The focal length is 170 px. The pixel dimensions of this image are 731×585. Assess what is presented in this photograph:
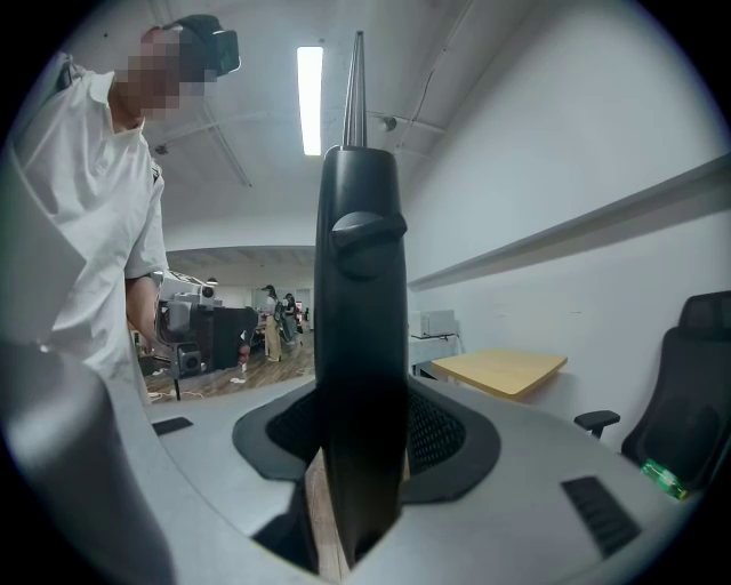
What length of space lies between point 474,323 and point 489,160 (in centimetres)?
155.1

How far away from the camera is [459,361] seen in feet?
3.360

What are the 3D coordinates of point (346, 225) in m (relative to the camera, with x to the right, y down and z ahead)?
(-0.010, -0.032, 0.080)

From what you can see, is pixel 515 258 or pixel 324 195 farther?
pixel 515 258

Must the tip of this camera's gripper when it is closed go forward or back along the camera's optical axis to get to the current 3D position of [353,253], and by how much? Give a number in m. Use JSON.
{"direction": "back", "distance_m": 0.028}

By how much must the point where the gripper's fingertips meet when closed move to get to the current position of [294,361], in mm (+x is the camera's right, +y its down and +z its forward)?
(-1502, 1403, 3175)

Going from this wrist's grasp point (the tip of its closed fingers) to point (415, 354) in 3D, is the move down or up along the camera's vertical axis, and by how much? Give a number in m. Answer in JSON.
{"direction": "down", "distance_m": 0.559}

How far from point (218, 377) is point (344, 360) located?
3377 mm

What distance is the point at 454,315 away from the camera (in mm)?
1754

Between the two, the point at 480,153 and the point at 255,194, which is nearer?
the point at 480,153

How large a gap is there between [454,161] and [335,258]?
2.281 meters

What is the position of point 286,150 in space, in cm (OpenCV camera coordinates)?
(-125.9, -220.2, 209.9)

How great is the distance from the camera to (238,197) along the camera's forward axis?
9.152 feet

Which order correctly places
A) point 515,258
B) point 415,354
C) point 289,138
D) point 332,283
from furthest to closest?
point 289,138
point 415,354
point 515,258
point 332,283

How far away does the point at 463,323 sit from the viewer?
1.751 metres

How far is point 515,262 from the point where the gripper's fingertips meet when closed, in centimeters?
157.4

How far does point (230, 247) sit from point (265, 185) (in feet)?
4.722

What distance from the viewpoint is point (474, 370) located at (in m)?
0.811

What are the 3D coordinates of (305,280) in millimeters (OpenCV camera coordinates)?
(-2065, -368, 5612)

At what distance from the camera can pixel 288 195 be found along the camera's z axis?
2976 mm

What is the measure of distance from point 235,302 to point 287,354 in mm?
3116

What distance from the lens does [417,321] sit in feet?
5.685

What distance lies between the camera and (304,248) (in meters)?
3.057

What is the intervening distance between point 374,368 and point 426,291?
2612mm

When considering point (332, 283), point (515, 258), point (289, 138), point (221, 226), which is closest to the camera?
point (332, 283)

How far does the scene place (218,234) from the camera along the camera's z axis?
2.648 meters
